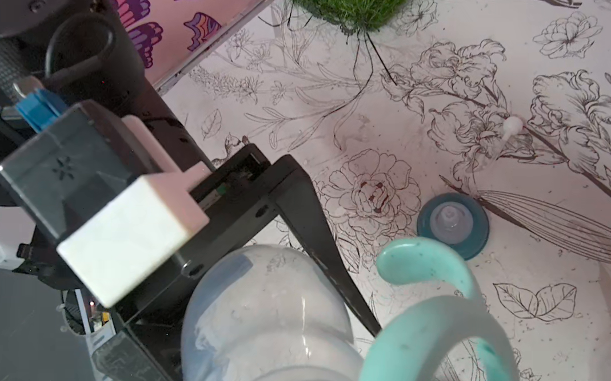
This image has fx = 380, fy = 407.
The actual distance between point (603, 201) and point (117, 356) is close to 0.417 meters.
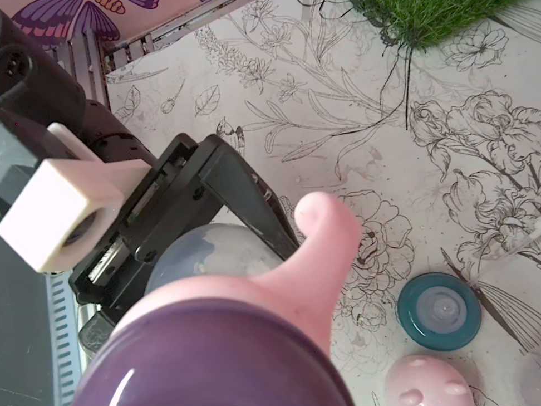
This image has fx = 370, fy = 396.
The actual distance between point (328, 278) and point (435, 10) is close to 0.431 meters.
